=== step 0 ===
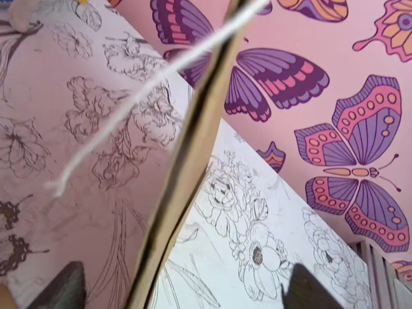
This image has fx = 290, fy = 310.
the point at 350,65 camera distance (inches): 16.9
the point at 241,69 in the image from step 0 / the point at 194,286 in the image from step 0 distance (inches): 12.8
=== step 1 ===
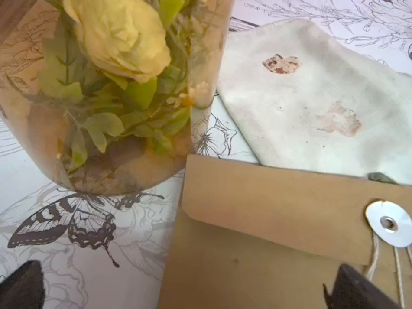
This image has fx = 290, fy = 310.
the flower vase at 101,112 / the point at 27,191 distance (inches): 3.8
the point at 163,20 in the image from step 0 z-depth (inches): 19.7
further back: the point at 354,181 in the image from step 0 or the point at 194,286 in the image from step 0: point at 354,181 in the image from step 0
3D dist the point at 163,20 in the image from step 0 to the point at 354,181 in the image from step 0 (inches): 16.6
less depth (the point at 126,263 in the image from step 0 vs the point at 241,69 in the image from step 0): point at 126,263 in the image from step 0
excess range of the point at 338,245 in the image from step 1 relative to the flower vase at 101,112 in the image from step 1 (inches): 1.5
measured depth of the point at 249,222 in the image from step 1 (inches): 6.7
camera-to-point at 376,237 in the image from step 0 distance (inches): 21.6
